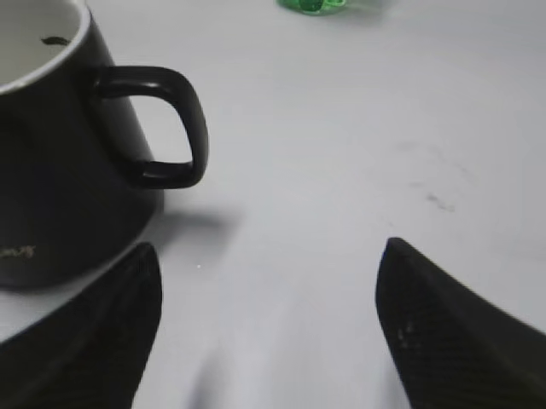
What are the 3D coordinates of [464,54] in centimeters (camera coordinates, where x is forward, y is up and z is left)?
(28.8, 9.2, -13.0)

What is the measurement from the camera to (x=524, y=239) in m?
0.191

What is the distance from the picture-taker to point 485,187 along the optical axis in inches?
8.31

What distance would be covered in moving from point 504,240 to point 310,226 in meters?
0.087

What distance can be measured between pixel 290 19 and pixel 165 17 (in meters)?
0.096

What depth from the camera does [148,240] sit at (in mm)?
191

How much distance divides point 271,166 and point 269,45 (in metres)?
0.118

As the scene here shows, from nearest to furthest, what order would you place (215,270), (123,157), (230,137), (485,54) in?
(123,157), (215,270), (230,137), (485,54)

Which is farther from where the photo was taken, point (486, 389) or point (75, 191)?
point (75, 191)

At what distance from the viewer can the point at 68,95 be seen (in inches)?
4.88

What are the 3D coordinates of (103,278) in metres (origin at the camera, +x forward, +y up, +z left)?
(0.096, -0.020, 0.039)

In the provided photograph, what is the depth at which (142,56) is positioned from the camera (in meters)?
0.290

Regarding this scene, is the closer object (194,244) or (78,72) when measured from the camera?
(78,72)

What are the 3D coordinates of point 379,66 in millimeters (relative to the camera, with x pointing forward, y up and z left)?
(280, 82, -70)

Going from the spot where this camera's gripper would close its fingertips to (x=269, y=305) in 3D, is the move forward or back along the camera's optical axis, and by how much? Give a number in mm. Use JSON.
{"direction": "forward", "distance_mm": 50}

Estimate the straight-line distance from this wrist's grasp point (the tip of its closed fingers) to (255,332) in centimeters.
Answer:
5.3

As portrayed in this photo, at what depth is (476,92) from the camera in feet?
0.854

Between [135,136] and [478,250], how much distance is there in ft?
0.507

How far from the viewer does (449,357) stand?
81 mm

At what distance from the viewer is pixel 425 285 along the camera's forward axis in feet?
0.304

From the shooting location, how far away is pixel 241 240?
0.627 ft

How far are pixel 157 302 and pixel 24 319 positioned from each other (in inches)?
3.46

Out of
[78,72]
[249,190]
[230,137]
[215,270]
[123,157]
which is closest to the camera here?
[78,72]

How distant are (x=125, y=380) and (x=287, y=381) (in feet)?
0.241

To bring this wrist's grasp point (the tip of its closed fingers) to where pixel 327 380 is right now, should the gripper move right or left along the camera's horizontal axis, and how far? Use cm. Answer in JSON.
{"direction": "right", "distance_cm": 2.0}

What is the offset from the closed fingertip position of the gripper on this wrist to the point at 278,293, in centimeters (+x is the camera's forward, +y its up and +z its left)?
(5.3, -1.8, -0.3)

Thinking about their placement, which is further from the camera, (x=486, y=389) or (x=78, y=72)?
(x=78, y=72)
